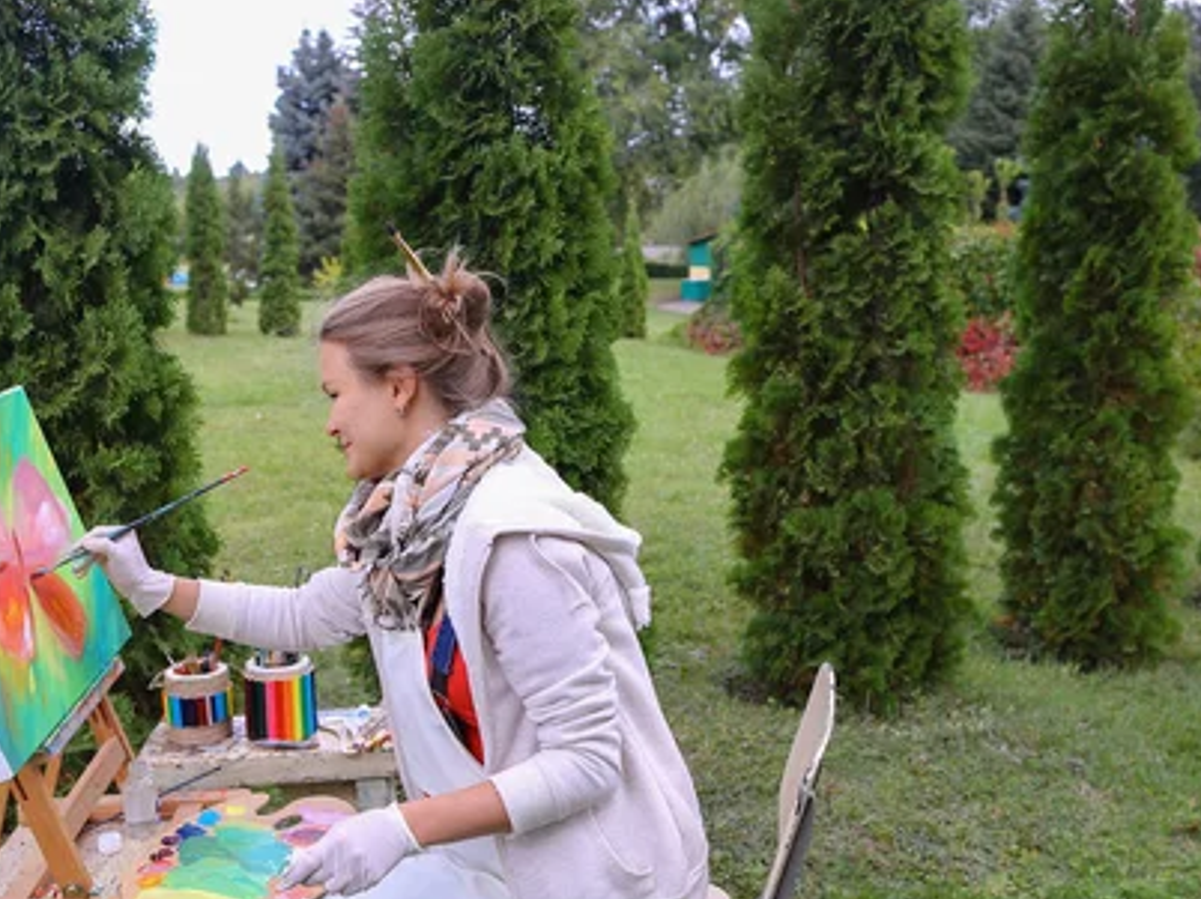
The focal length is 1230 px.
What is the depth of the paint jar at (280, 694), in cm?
258.8
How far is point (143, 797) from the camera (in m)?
2.34
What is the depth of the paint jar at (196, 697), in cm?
258.1
